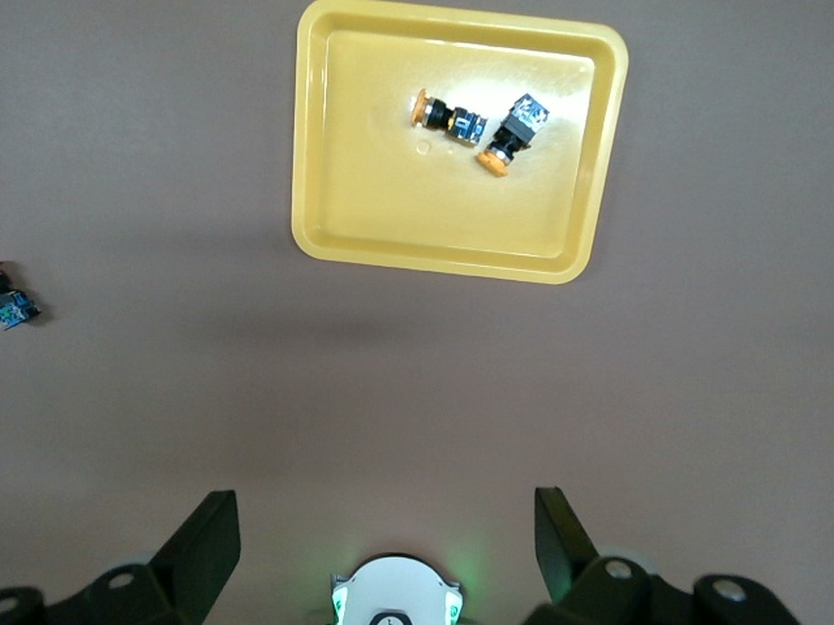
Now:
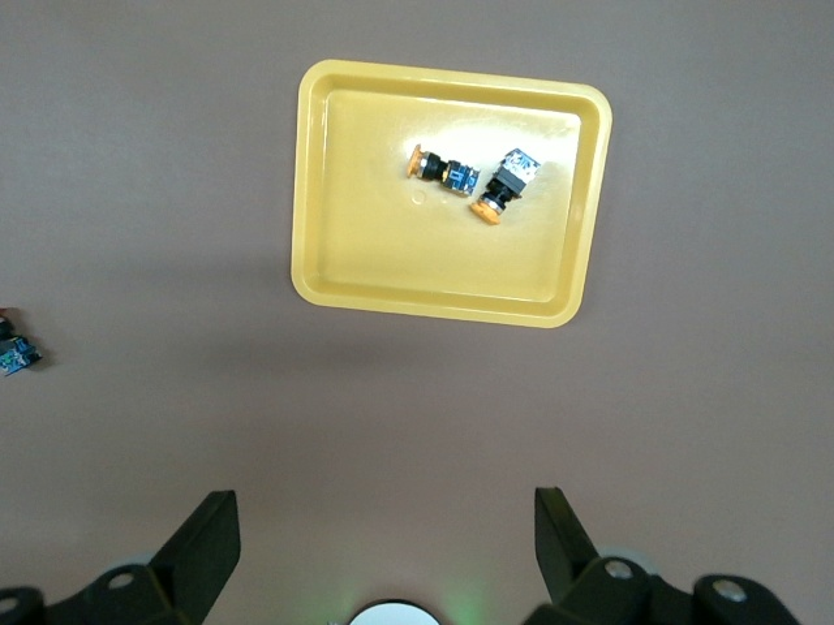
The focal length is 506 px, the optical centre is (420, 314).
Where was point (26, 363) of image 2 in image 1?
[25, 318]
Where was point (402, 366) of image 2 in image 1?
[405, 323]
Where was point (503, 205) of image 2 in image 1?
[511, 155]
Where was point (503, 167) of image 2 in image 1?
[512, 114]
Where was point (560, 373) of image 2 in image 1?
[567, 331]
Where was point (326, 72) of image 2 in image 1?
[326, 9]
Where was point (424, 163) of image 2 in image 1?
[429, 110]
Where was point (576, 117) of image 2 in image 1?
[590, 61]
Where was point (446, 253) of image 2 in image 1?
[451, 206]
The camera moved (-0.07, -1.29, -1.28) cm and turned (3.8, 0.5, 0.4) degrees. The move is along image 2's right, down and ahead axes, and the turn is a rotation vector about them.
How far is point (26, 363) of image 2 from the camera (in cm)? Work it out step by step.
In image 1: (25, 318)
Lens distortion: small
With the camera's turn undone = (25, 318) rotated by (-3.8, -0.5, -0.4) degrees = (17, 355)
Shift in x = 17 − 26 = -9 px, too small to triangulate
Estimated depth ≈ 61.4 cm
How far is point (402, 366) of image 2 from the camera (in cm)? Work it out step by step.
In image 1: (405, 323)
Lens distortion: small
With the camera's turn undone = (405, 323) rotated by (-3.8, -0.5, -0.4) degrees = (401, 357)
Shift in y = 357 − 366 = -9 px, too small to triangulate
Estimated depth ≈ 62.2 cm
